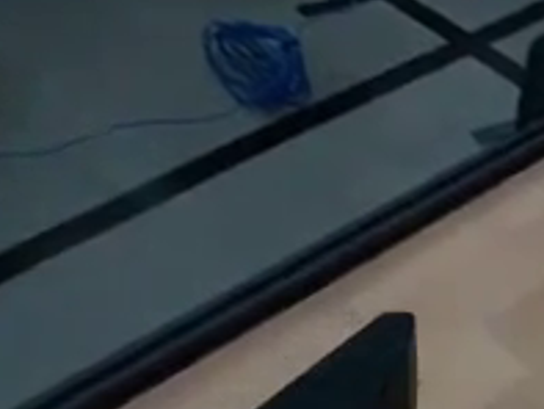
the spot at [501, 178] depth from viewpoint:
61.3 centimeters
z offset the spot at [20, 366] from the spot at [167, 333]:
103.5 centimeters
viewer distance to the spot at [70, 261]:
173.3 centimeters
